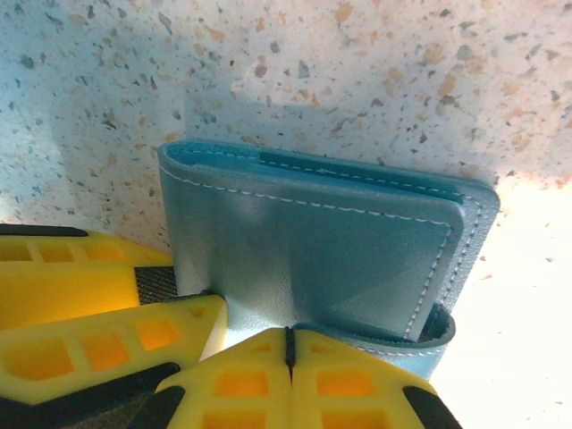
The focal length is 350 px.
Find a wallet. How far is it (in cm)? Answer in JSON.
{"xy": [354, 252], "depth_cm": 7.9}
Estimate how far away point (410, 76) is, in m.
0.074
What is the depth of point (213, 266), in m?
0.094
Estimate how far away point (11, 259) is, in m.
0.091
